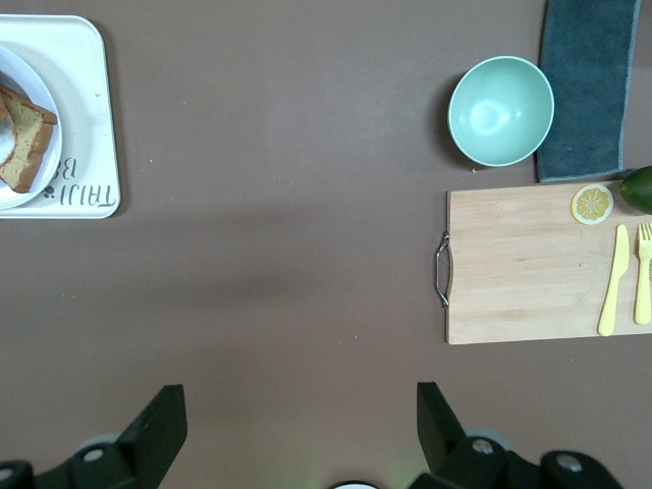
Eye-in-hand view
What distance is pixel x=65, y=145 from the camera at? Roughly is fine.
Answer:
Around 22in.
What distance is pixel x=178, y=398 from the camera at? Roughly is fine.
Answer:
Around 6in.
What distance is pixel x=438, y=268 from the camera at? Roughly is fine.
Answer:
Around 23in.
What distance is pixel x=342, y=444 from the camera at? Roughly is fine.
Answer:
Around 26in.
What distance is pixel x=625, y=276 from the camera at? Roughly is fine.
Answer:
Around 23in.
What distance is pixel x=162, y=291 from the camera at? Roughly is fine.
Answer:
Around 24in.
